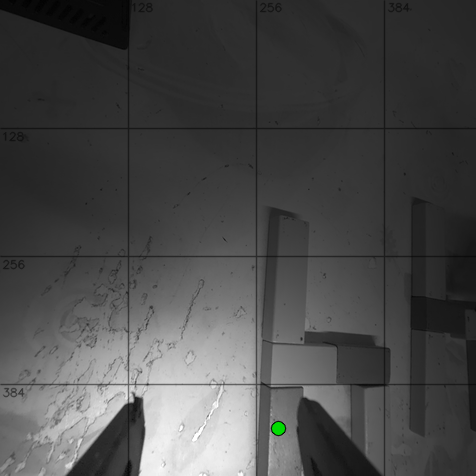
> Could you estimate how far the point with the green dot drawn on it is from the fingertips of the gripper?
around 4.9 in
